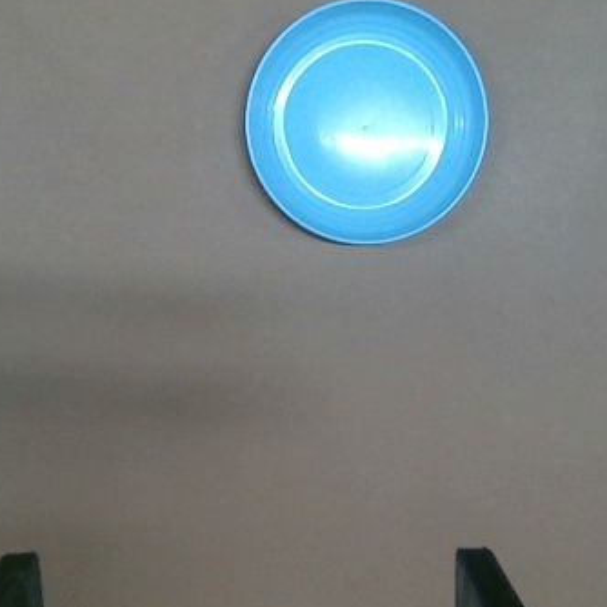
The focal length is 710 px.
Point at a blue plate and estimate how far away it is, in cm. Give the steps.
Location: (368, 117)
Edges: (246, 120), (487, 120)
Span in pixels = 487 - 246 = 241 px
True span: about 19.7 cm
Distance from the camera = focal length * true span / span in pixels = 710 * 19.7 / 241 = 58.0 cm
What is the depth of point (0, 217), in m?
0.602
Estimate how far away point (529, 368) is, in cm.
62.0
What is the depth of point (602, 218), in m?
0.604
